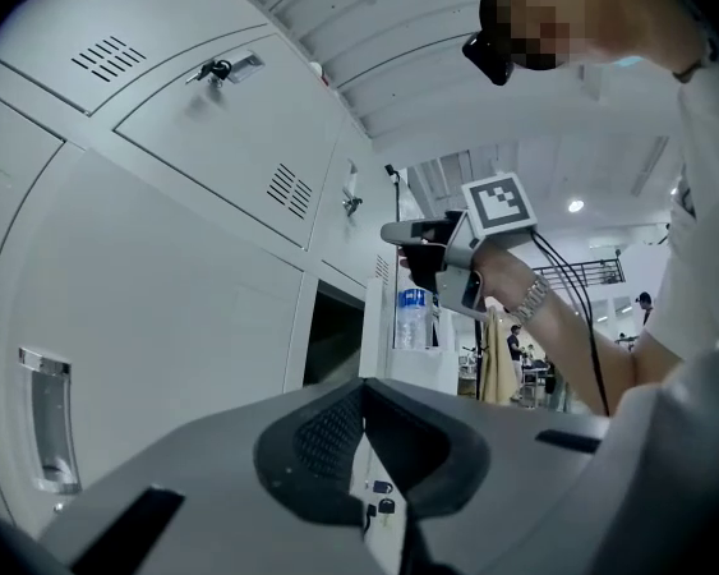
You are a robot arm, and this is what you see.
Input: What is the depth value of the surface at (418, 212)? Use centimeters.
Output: 85.8
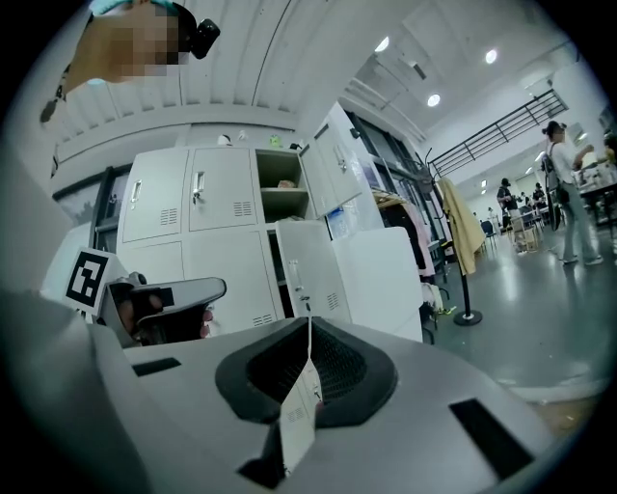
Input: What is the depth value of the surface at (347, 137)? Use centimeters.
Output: 186.0
